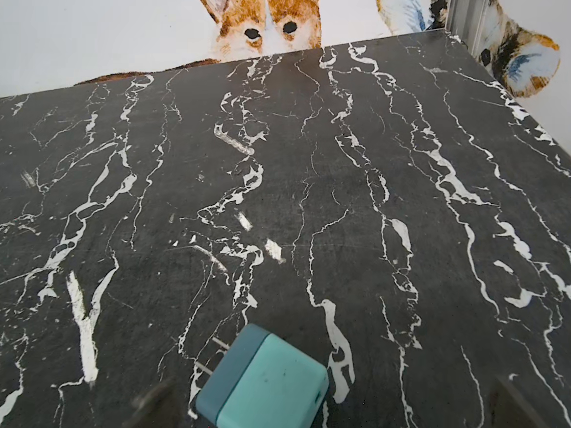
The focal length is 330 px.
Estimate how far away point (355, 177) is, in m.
0.263
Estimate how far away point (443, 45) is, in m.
0.391
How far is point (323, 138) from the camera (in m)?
0.297
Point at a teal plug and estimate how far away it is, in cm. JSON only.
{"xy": [261, 394], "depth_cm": 14.5}
